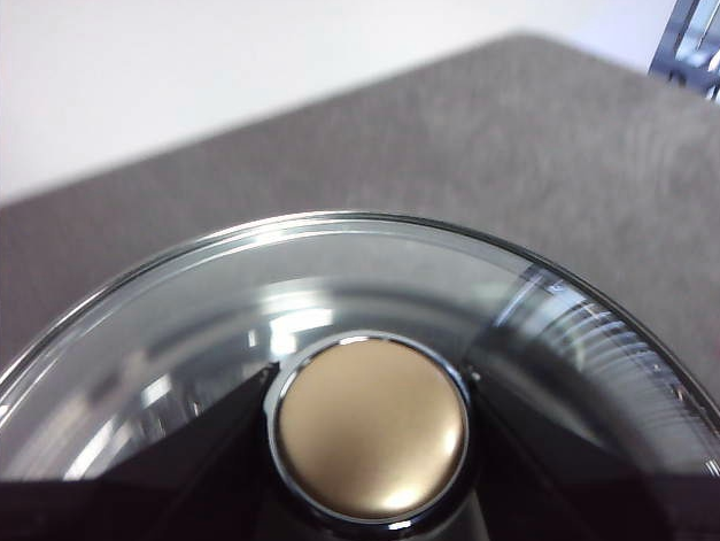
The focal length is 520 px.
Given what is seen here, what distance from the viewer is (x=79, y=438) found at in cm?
15.3

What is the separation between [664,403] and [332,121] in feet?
1.875

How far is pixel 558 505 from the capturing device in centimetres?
7.5

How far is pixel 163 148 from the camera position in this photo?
60.6 cm

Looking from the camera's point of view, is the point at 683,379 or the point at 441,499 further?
the point at 683,379

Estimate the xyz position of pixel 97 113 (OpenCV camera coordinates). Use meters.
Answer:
(-0.267, -0.160, 0.539)

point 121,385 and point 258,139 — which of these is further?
point 258,139

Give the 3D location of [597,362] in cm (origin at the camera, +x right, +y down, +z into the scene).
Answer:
(7.5, 2.9, 16.3)

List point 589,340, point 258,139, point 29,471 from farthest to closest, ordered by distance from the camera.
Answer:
point 258,139
point 589,340
point 29,471

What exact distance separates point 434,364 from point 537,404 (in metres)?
0.074

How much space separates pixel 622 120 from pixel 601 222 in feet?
0.764

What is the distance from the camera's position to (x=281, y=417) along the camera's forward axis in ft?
0.328

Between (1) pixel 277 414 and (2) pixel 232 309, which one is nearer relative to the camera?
(1) pixel 277 414

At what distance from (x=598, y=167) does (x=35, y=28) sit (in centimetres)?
57.9

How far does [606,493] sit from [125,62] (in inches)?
22.97

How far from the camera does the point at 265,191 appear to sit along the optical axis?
1.803 ft

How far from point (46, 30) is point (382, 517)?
1.758ft

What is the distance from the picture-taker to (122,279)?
172mm

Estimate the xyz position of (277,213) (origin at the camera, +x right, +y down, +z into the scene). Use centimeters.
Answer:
(-8.3, -5.7, 52.2)

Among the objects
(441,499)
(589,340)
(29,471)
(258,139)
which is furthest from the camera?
(258,139)

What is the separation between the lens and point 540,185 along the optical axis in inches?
22.27

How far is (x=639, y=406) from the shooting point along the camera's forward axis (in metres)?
0.154

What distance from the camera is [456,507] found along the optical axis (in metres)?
0.093
